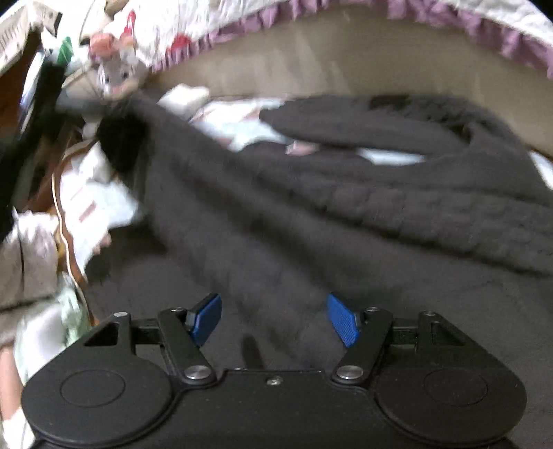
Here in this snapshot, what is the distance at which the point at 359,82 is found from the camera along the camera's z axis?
393 millimetres

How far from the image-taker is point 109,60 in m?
0.624

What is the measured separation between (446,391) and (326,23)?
51.0 centimetres

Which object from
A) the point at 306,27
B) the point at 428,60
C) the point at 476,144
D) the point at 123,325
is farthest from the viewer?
the point at 306,27

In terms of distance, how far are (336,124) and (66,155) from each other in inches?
35.03

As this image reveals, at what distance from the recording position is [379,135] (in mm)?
309

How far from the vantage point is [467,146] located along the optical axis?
233 mm

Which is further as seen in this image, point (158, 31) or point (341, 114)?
point (158, 31)

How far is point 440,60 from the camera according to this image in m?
0.259

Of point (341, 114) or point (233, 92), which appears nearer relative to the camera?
point (341, 114)

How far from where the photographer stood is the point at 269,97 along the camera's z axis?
1.882 ft

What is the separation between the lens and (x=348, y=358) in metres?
0.062

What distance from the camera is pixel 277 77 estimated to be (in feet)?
1.668

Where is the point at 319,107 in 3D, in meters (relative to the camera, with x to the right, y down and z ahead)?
(0.080, -0.232, 0.409)

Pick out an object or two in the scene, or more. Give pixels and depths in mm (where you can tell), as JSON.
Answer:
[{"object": "plush rabbit", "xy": [119, 71], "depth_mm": 667}, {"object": "dark grey cable-knit sweater", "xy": [346, 207]}]

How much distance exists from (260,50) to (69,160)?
0.737m

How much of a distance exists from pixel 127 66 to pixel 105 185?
537 mm

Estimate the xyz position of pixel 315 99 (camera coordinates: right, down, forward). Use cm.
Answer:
(7.6, -25.6, 42.2)
